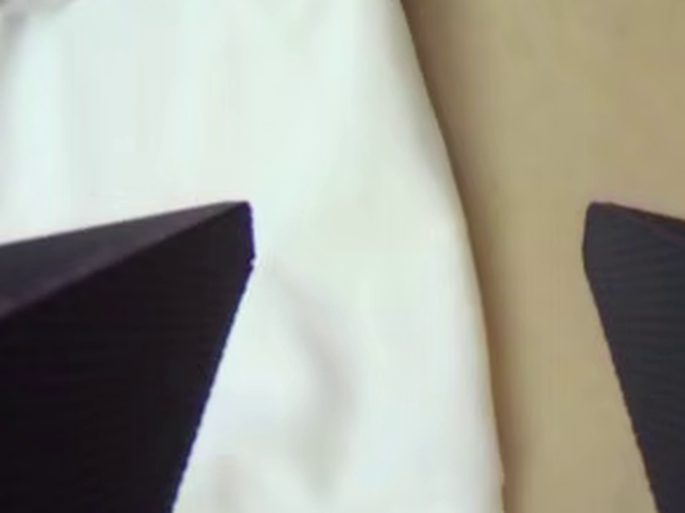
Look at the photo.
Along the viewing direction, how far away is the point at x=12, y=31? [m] 0.331 m.
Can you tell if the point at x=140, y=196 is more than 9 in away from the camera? Yep.
